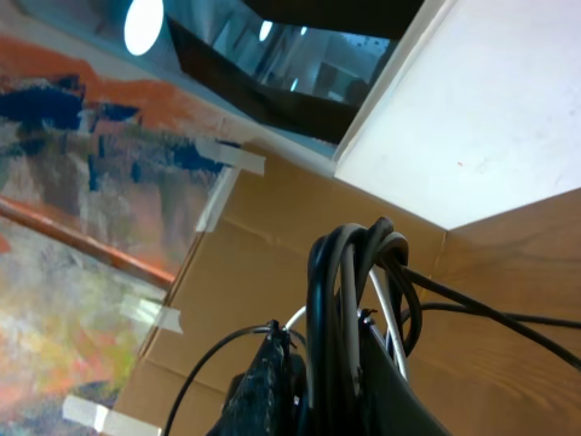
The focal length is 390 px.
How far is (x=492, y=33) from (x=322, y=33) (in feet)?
0.975

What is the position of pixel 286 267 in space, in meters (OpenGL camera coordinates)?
(-0.010, -0.125, -1.006)

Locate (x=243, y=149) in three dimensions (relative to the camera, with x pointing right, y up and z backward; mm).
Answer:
(-123, 182, -1052)

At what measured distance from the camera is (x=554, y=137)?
54.2cm

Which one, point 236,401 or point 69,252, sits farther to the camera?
point 69,252

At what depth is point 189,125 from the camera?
1.052 metres

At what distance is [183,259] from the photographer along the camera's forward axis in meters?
0.991

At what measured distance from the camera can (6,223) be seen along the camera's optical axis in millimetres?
974

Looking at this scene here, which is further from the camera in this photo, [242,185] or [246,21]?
[242,185]

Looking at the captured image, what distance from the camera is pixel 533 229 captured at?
69.4 cm

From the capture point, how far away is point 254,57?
823 millimetres

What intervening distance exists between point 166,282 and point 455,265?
2.308 ft

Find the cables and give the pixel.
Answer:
(341, 291)

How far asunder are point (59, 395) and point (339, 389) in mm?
1070

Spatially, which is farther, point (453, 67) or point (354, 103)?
point (354, 103)

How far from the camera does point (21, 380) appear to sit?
91.6 centimetres

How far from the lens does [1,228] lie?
0.970 m

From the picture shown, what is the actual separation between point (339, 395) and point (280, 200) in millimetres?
971
